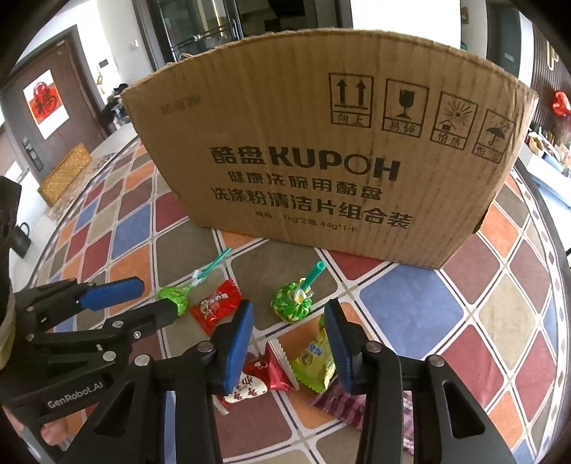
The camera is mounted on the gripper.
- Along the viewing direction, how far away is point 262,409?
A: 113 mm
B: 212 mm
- A: 113 mm
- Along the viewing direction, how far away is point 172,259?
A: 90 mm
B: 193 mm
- B: 193 mm
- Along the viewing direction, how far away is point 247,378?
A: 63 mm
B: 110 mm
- B: 110 mm
